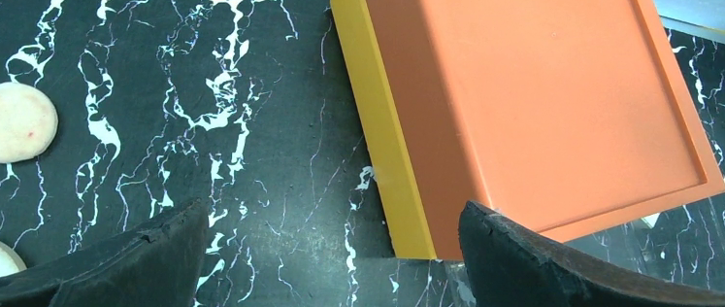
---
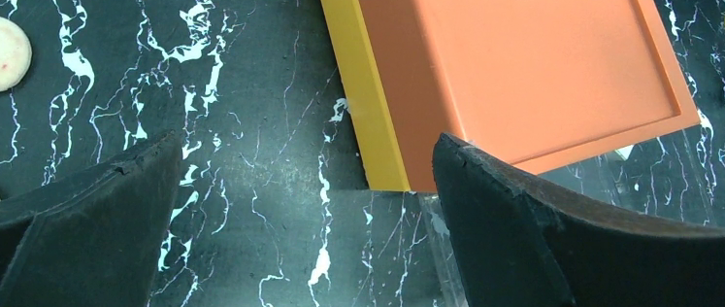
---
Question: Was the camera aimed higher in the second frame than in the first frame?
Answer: No

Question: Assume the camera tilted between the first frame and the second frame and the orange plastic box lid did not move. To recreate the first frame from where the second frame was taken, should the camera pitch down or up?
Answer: Up

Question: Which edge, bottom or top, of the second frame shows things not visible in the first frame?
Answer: Bottom

